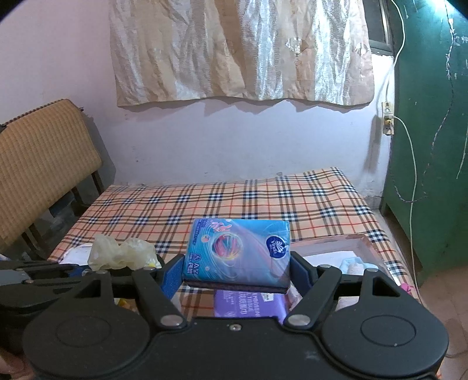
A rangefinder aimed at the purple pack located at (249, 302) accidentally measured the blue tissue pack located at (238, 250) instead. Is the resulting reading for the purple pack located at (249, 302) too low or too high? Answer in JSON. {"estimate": "too low"}
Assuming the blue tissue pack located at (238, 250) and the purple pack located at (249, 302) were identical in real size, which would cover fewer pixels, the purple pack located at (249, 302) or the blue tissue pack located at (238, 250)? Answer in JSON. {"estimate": "the purple pack"}
